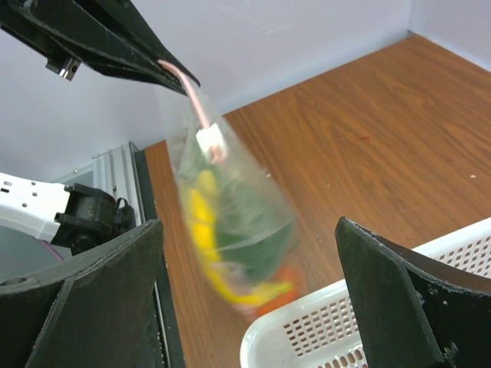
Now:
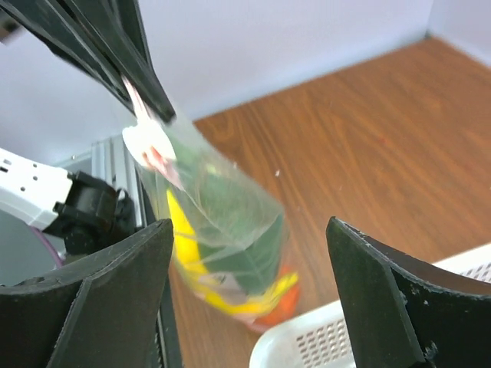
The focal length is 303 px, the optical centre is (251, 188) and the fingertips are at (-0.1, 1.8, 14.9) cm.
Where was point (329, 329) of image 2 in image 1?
[317, 315]
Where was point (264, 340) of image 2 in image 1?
[253, 328]
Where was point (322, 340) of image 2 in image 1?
[310, 326]
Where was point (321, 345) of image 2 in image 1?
[310, 331]
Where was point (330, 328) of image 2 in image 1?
[317, 314]
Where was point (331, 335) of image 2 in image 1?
[318, 321]
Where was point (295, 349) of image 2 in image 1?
[285, 336]
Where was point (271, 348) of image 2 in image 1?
[260, 336]
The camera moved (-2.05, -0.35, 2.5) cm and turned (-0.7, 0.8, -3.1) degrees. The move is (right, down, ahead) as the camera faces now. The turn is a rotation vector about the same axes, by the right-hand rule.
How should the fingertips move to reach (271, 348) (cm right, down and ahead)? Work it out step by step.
In image 1: (260, 336)
Lens distortion: small
Without the rotation = (260, 336) rotated by (0.7, -0.8, 3.1) degrees = (248, 332)
Shift in x = 248 - 271 = -23 px
Pixels from centre = 248 - 251 = -3 px
Depth = (focal length * move right - pixels from centre * move ahead) / shift = (303 * (-2.05) - (-3) * 2.5) / (-23) = (-621.15 - (-7.5)) / (-23) = -613.65 / (-23) = 26.7 cm
Right of the camera = (x - centre x) * depth / focal length = (271 - 251) * 26.7 / 303 = 1.8 cm
Down from the camera = (y - centre y) * depth / focal length = (348 - 188) * 26.7 / 303 = 14.1 cm
From the fingertips = (right, down, depth) - fingertips = (1.8, 14.1, 26.7) - (-0.1, 1.8, 14.9) = (1.9, 12.3, 11.8) cm
Between the fingers? no
